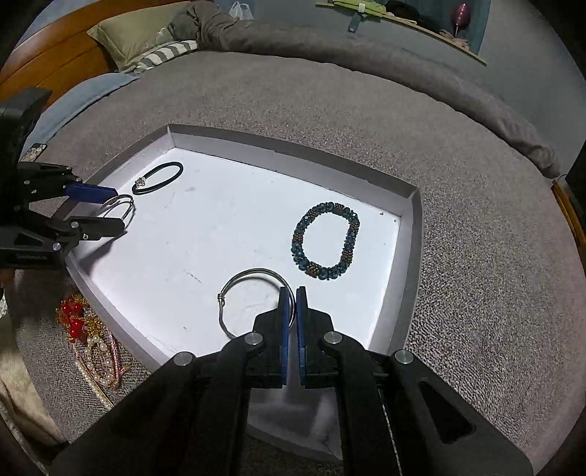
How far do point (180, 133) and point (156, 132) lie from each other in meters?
0.033

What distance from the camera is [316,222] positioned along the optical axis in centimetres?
17.6

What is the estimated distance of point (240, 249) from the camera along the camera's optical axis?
160 millimetres

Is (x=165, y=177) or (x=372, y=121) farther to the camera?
(x=372, y=121)

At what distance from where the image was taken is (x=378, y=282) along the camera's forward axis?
0.147 metres

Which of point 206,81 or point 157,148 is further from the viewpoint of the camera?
point 206,81

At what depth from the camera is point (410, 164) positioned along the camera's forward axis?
0.248 metres

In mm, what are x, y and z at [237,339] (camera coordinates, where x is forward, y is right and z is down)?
(77, -20, 37)

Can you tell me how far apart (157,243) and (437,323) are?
0.726 feet

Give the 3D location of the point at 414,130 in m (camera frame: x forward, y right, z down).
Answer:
(0.314, 0.215, -0.190)

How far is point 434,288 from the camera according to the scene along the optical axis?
147 mm

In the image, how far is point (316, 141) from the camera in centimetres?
25.9

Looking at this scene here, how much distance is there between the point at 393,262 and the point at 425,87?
67.0 cm

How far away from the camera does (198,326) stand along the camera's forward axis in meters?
0.124

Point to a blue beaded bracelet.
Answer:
[326,242]

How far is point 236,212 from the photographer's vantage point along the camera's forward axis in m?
0.181

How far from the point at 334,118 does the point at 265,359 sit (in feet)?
1.110

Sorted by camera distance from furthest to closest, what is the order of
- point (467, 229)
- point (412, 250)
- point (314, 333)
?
1. point (467, 229)
2. point (412, 250)
3. point (314, 333)
